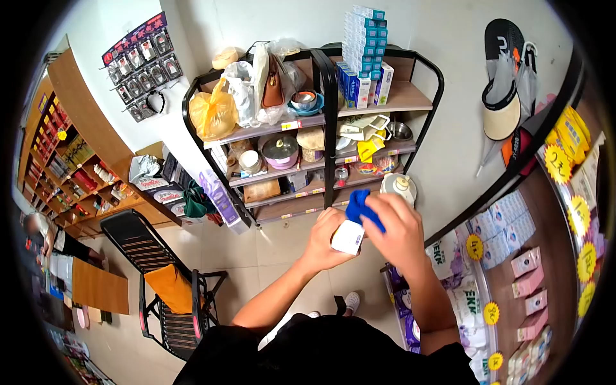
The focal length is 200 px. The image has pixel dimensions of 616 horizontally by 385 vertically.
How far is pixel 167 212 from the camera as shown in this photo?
1526mm

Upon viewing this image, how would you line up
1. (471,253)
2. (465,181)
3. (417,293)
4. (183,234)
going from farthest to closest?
1. (183,234)
2. (465,181)
3. (471,253)
4. (417,293)

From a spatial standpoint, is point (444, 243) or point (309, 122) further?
point (309, 122)

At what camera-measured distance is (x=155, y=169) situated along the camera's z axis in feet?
3.785

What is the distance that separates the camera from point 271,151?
3.855 ft

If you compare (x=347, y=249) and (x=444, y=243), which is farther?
(x=444, y=243)

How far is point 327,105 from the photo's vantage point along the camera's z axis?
2.783 ft

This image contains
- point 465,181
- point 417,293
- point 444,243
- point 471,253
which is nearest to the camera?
point 417,293

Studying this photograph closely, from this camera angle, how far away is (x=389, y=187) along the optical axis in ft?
4.296

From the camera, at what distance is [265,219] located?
1766 millimetres

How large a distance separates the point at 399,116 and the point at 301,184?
93.4 cm

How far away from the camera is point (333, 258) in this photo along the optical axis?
33.3cm

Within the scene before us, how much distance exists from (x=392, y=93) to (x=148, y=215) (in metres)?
2.955

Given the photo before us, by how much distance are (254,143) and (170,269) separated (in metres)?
1.044

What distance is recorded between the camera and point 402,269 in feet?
0.881

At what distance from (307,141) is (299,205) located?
2.647ft

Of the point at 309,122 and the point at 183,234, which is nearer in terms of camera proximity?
the point at 309,122

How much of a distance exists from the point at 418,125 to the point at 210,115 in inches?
50.65

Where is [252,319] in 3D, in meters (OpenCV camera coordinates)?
(-0.126, 0.273, 0.332)

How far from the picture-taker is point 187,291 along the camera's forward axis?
3.014ft

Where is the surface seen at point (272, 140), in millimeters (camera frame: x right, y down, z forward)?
(-245, -295, 1151)

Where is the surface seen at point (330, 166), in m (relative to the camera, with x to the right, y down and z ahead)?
(0.111, -0.147, 1.254)

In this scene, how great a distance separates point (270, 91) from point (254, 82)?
0.085 metres
